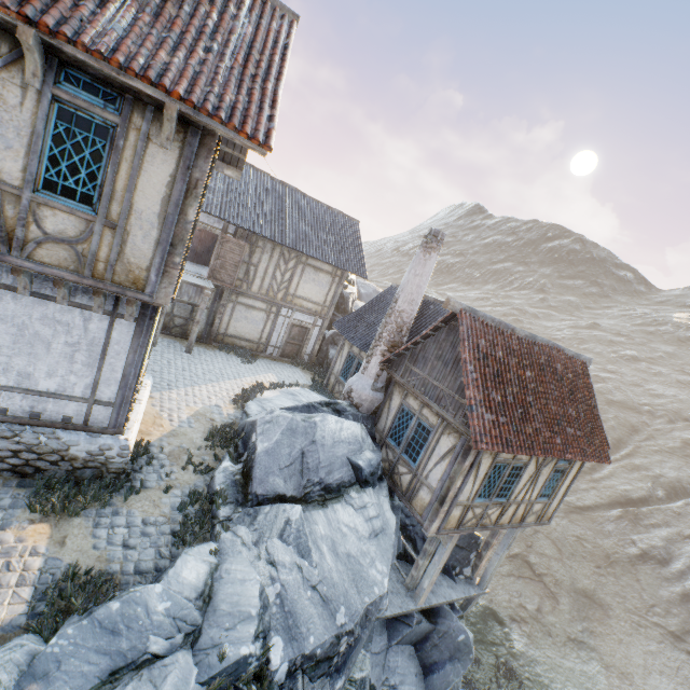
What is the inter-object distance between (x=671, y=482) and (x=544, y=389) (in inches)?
1230

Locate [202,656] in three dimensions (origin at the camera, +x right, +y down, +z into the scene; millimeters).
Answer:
(-1925, 4191, 4648)

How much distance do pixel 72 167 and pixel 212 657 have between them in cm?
711

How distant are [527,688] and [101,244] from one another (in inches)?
980

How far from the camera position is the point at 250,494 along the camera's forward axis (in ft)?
25.3

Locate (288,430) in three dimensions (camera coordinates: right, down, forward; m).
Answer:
(-1.50, 2.27, 9.14)

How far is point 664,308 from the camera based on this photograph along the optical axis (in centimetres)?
7850

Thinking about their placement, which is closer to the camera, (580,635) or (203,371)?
(203,371)

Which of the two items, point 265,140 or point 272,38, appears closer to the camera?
point 265,140

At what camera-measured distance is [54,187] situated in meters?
4.98

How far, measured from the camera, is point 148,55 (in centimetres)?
483

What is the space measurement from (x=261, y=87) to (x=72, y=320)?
5.21 metres

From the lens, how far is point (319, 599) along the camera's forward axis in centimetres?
611

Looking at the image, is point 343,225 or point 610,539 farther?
point 610,539

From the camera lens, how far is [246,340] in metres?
17.8

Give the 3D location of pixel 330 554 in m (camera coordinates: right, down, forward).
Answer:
(-0.30, 4.33, 7.12)

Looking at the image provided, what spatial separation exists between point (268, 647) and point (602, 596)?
27227mm

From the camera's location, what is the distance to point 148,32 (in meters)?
4.99

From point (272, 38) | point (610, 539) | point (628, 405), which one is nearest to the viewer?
point (272, 38)

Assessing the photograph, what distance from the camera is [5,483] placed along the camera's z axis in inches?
244

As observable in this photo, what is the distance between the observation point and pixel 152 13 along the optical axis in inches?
203

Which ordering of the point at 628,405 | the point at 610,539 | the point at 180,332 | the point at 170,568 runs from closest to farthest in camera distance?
the point at 170,568 → the point at 180,332 → the point at 610,539 → the point at 628,405

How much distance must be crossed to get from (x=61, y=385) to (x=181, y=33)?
627 cm
